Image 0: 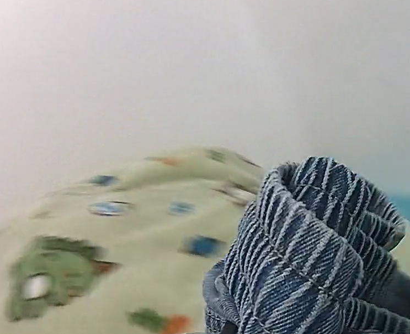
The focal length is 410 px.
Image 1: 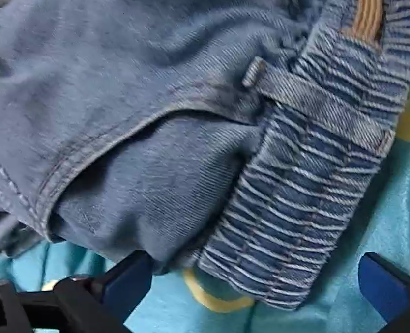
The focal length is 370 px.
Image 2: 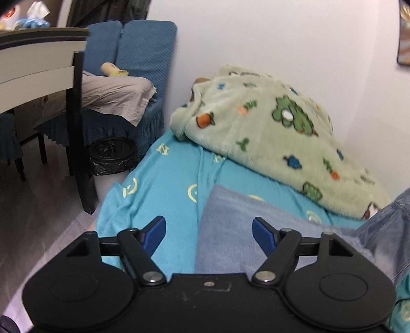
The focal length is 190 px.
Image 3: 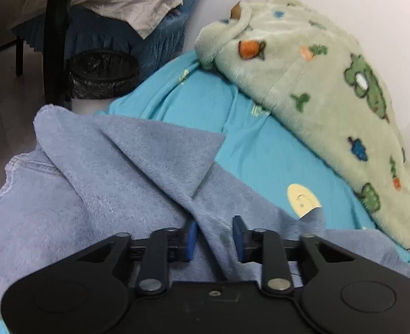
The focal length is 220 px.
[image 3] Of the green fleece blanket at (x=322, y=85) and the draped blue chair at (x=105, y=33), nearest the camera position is the green fleece blanket.
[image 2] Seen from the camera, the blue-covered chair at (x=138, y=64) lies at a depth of 89.0 centimetres.
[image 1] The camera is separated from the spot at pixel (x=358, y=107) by 13.7 centimetres.
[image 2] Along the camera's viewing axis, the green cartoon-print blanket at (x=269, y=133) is 54.5 centimetres out.
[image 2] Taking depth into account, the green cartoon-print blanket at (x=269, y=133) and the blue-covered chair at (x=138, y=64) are 83.9 centimetres apart.
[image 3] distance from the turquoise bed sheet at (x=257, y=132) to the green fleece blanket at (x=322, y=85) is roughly 18.2 centimetres
